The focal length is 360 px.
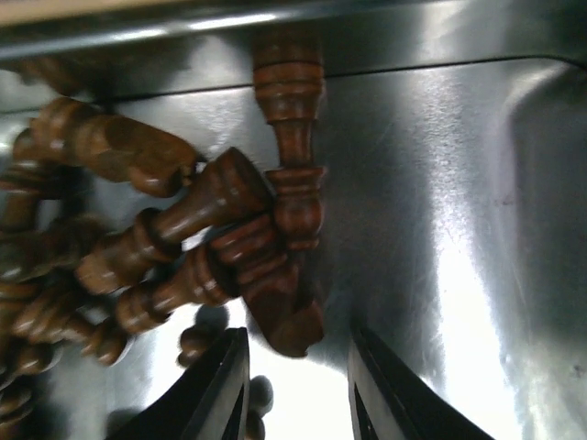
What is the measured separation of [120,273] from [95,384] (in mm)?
50

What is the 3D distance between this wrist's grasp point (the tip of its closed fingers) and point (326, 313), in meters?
0.013

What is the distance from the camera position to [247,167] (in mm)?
85

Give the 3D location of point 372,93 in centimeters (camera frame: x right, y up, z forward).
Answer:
(2.1, 3.2, 9.2)

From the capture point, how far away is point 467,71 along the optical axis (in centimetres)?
8.8

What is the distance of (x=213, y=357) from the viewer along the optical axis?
7.4 cm

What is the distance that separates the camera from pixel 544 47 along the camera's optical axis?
3.12 inches

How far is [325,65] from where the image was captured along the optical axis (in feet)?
0.272

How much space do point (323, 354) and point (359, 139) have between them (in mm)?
62

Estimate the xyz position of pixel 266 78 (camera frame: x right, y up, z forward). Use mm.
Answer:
(-5, 30, 76)

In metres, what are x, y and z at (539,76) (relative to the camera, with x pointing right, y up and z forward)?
(0.060, 0.035, 0.086)

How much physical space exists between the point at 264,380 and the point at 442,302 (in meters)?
0.057

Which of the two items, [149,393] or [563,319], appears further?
[149,393]

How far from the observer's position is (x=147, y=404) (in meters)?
0.114

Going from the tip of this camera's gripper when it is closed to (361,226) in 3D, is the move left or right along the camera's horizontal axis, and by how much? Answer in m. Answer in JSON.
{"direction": "right", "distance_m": 0.017}

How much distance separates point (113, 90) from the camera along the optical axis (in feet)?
0.298

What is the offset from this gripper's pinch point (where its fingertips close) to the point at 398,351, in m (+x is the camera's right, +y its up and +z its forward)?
(0.029, -0.003, 0.006)

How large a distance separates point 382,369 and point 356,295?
0.104ft

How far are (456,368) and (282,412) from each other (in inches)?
2.09

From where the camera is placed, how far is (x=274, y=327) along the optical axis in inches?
3.44

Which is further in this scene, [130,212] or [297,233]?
[130,212]

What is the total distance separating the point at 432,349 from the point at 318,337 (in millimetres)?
35

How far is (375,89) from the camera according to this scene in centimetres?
9.2

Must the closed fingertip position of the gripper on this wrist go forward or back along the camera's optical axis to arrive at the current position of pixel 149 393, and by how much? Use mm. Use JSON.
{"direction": "forward", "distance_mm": 18}
